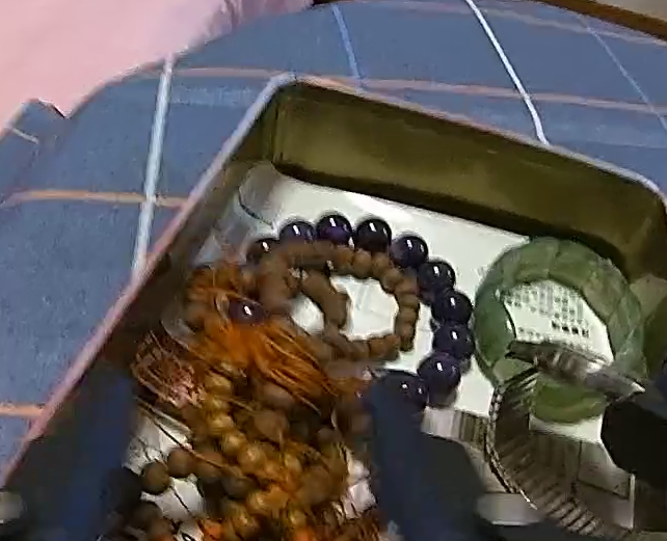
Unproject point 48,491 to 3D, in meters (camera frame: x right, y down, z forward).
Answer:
(-0.037, 0.030, 0.076)

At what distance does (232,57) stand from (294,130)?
0.297 ft

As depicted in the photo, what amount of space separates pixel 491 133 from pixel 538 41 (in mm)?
189

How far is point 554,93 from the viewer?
328mm

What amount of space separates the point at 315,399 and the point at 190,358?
3.6cm

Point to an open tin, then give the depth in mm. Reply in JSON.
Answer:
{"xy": [454, 126], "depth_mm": 221}

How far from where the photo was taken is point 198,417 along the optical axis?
0.449 ft

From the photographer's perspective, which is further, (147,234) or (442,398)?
(147,234)

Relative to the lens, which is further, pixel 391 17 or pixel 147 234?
pixel 391 17

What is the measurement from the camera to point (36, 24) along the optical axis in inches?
24.38

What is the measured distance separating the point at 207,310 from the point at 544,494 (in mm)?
106

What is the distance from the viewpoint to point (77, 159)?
0.233m

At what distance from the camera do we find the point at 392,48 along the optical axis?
32.7 cm

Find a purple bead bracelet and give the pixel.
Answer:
(446,308)

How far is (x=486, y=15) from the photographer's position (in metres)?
0.374

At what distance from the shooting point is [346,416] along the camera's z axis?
5.88 inches

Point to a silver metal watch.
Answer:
(559, 363)

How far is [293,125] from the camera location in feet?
0.771

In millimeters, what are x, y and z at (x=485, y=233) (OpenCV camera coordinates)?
(58, -14, 240)

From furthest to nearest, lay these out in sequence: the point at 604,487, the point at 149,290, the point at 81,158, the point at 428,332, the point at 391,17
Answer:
1. the point at 391,17
2. the point at 81,158
3. the point at 428,332
4. the point at 604,487
5. the point at 149,290

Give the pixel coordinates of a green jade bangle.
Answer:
[559, 295]
